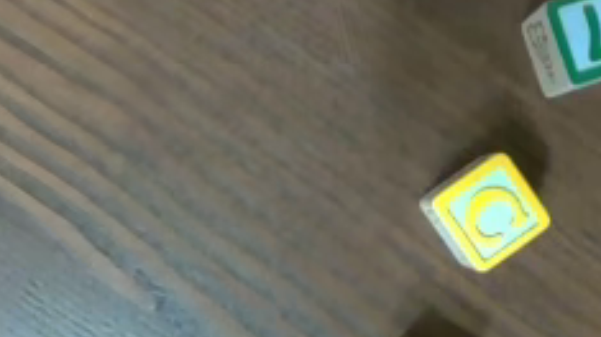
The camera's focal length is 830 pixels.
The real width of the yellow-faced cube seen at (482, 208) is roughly 3 centimetres.
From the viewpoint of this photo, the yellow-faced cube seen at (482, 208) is 27 centimetres away.
